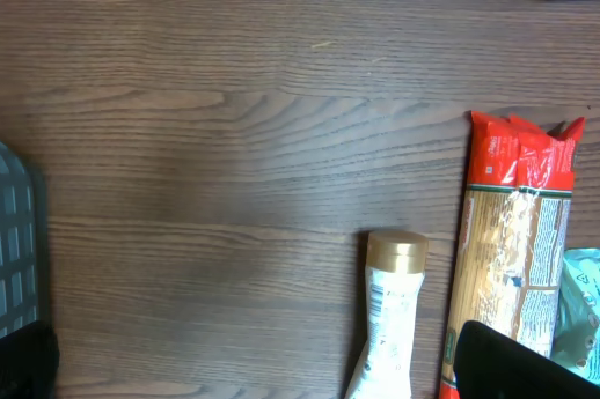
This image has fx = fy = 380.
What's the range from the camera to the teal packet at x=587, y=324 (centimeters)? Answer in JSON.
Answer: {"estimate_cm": 32.3}
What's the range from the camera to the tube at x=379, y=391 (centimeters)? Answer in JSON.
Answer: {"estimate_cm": 32.2}
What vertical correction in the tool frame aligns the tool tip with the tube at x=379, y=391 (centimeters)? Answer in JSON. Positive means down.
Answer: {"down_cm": 21.1}
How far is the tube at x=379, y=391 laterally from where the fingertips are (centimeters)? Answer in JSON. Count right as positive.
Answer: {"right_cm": 11.1}
